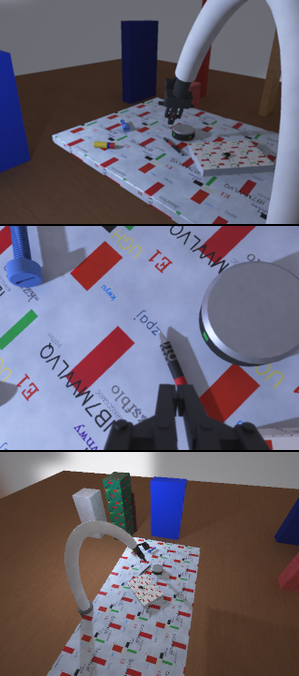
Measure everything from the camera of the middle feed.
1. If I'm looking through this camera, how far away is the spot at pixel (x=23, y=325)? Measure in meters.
0.233 m
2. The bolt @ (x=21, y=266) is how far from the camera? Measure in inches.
8.4 in
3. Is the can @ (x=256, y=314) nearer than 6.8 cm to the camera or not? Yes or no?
no
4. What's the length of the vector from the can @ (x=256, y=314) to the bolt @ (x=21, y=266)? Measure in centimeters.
21.3 cm
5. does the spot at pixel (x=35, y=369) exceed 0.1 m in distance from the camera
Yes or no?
yes
